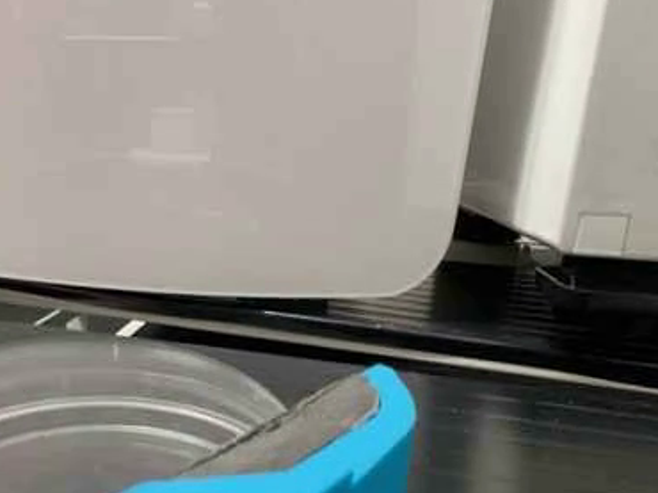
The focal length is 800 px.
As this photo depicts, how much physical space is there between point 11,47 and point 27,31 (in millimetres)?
10

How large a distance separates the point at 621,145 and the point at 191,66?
17.0cm

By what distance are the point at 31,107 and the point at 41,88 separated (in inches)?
0.40

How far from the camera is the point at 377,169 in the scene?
0.340 meters

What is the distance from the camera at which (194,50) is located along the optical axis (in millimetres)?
331

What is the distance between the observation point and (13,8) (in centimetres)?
33.4

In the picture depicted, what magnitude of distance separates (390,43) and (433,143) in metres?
0.043

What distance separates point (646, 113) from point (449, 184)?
0.251 feet

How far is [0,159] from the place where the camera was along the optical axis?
354mm

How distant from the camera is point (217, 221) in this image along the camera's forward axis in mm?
350

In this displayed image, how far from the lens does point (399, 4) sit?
31.8cm

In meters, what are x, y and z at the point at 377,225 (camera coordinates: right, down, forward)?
(0.021, -0.009, 0.346)

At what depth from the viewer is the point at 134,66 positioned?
1.102ft

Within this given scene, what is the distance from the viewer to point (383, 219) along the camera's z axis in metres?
0.345

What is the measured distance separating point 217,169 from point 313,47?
65 mm

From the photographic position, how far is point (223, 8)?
0.325m

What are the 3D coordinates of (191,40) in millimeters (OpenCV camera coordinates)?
(-56, -84, 330)

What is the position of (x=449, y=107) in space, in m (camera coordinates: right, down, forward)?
(0.047, -0.055, 0.330)
